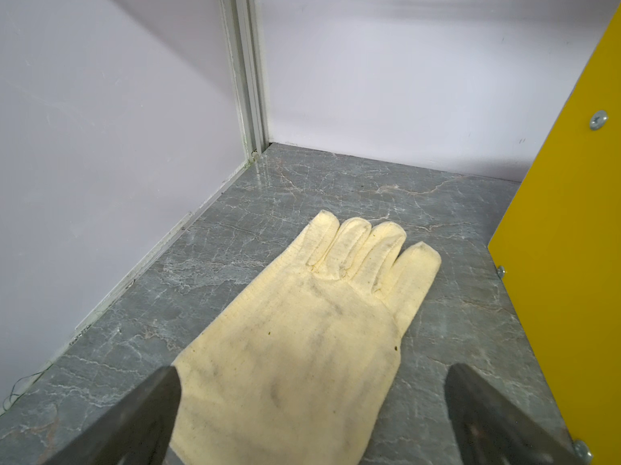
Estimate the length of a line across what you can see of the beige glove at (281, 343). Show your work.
Physical span ≈ 13.9 cm
Edges: (217, 317), (389, 386)
Span in the image = √((389 − 217)² + (386 − 317)²) = 185 px
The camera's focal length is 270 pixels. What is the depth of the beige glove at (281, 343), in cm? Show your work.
Distance = focal length × physical span ÷ span in the image = 270 × 13.9 ÷ 185 = 20.3 cm
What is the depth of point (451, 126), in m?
0.389
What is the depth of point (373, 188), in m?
0.364
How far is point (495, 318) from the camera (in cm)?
22.5
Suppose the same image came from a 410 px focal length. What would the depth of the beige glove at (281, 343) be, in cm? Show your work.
Distance = focal length × physical span ÷ span in the image = 410 × 13.9 ÷ 185 = 30.8 cm
